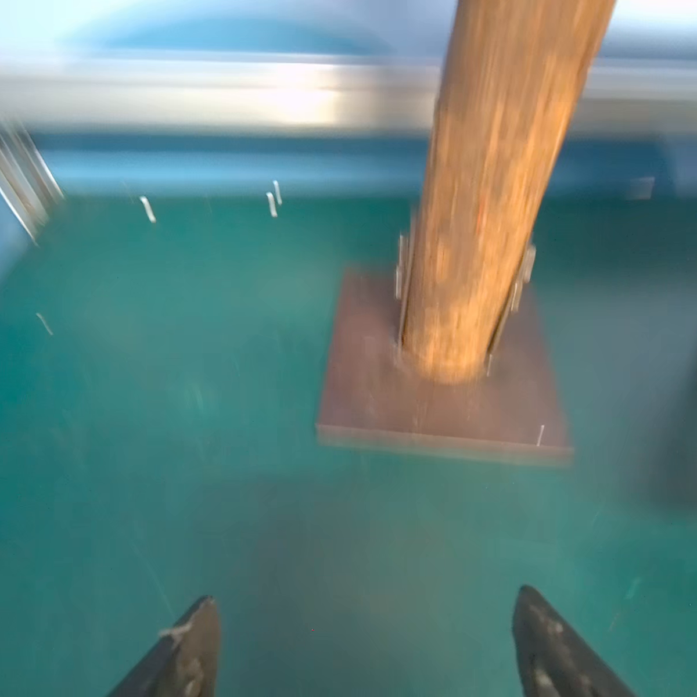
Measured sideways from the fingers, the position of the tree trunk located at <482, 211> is 48 mm to the right.
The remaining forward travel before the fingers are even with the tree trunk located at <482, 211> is 105 mm.
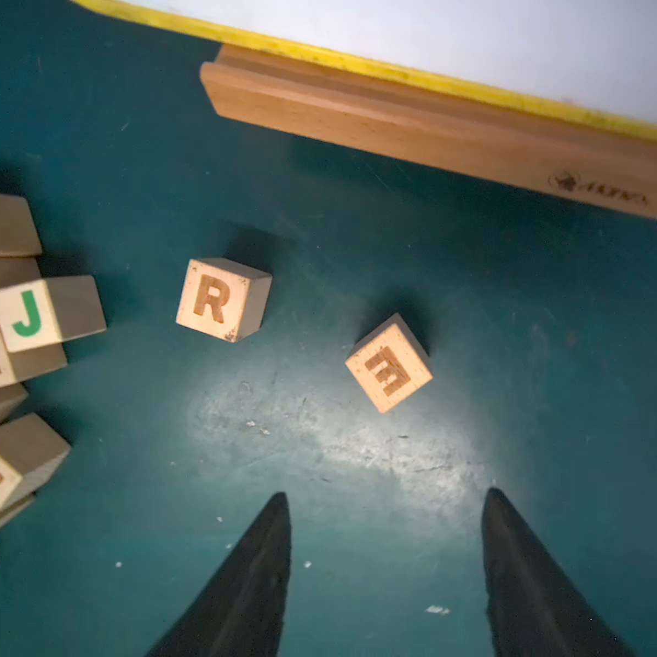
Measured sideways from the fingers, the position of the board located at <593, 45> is 67 mm to the right.
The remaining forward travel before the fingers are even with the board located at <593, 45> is 86 mm.
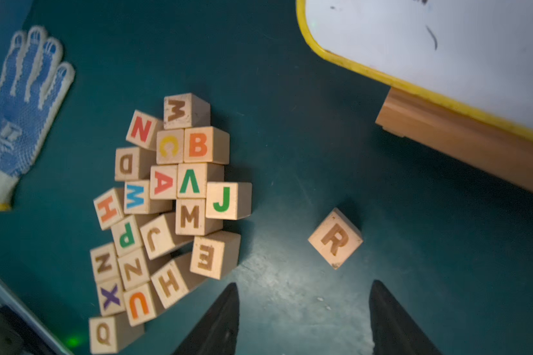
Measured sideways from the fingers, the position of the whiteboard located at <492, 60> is 98 mm to the right.
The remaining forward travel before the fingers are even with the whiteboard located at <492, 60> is 68 mm.
